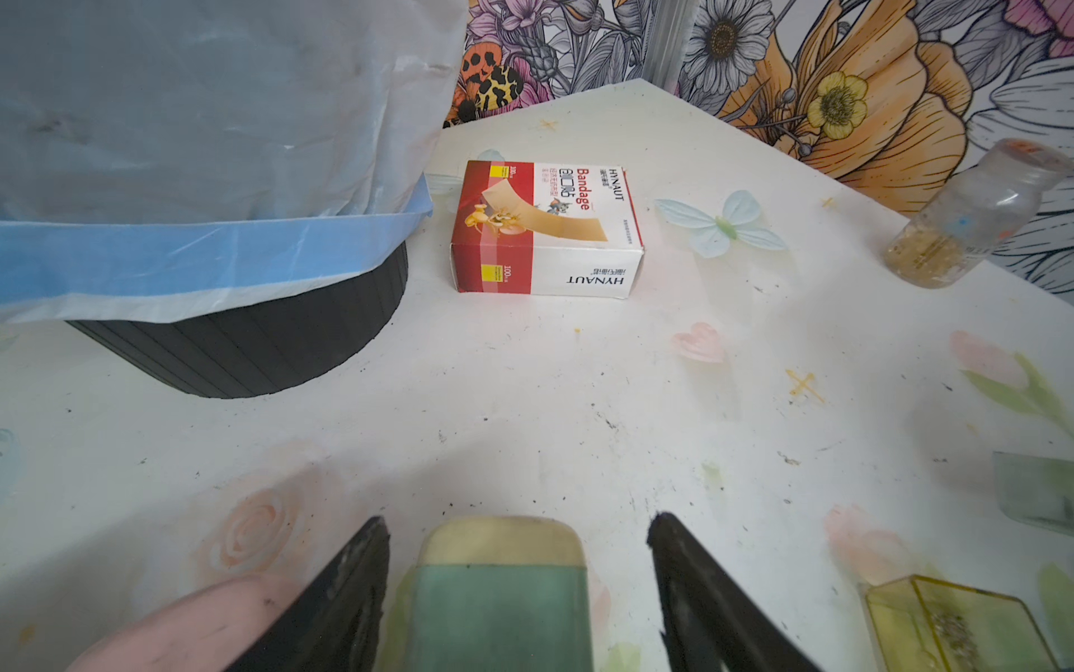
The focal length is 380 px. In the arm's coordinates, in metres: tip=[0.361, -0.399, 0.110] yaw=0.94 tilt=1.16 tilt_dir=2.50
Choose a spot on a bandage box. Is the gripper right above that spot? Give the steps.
Bandage box: pixel (546, 234)
Spot straight below the gripper: (523, 558)
Gap right in the image: about 0.016 m
Gap up in the image: about 0.193 m
Image right, in the arm's axes = (cos(yaw), sin(yaw)) = (cos(0.94), sin(0.94)) = (0.590, 0.808)
Image up, in the arm's axes = (-sin(yaw), cos(yaw)) = (-0.808, 0.590)
Move = gap right * image right + gap up * image up = 0.016 * (0.590, 0.808) + 0.193 * (-0.808, 0.590) = (-0.147, 0.127) m
Goal = tip + move = (0.361, -0.399) + (-0.147, 0.127) = (0.214, -0.272) m
Distance to move = sqrt((-0.147)^2 + 0.127^2) = 0.194 m
Lined up (within 0.02 m)? 0.194 >= 0.02, so no
